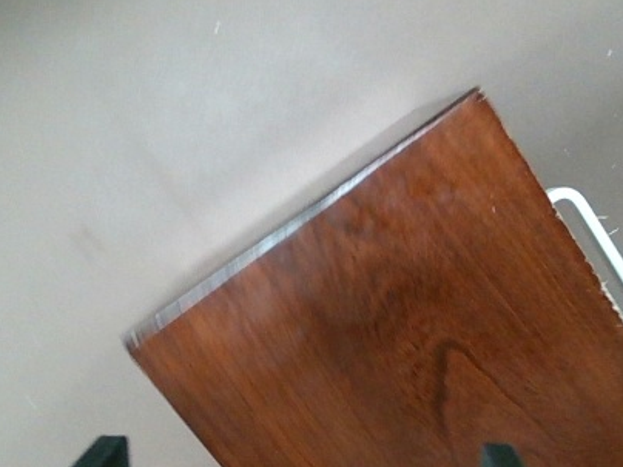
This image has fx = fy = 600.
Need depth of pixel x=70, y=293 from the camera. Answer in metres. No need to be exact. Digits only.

0.56

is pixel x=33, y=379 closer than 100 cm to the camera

yes

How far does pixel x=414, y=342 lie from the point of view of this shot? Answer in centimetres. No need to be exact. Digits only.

36

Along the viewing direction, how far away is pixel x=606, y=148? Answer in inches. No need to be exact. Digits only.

22

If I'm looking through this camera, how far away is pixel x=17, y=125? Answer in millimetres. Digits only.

544

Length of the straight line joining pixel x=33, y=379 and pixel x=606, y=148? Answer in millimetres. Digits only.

588

